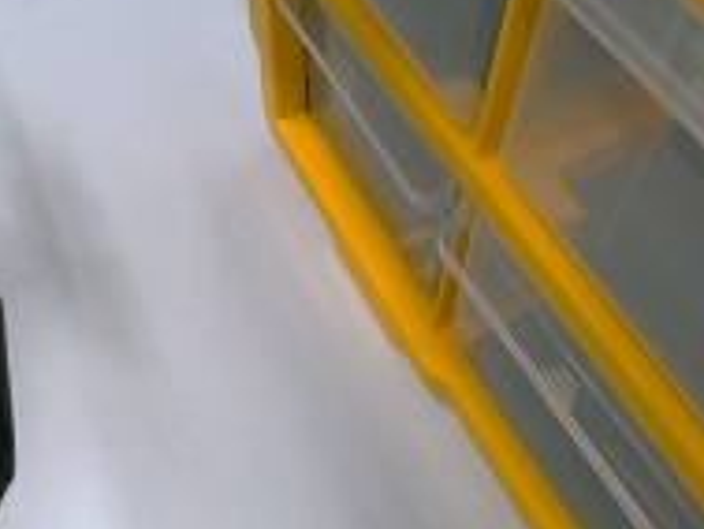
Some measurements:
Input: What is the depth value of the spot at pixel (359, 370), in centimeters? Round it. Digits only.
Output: 32
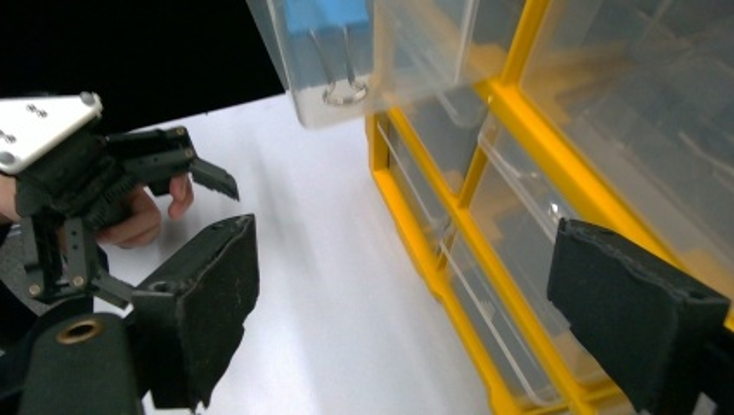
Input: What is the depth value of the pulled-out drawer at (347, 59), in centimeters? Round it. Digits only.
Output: 13
